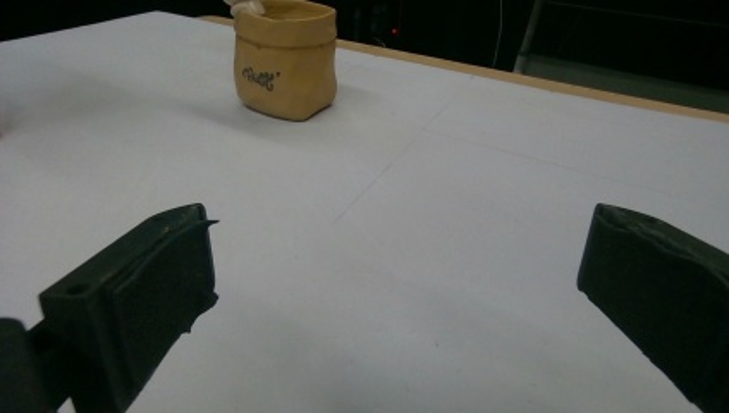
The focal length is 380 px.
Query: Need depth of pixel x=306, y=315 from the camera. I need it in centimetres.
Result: 16.0 centimetres.
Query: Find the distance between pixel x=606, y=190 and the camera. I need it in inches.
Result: 9.6 inches.
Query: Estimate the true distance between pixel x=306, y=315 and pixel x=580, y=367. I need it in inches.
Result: 4.4 inches.
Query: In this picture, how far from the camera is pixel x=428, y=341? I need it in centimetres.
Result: 15.3 centimetres.
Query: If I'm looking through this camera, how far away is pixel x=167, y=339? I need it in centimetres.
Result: 6.9 centimetres.
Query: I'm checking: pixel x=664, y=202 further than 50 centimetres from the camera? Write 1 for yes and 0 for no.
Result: 0
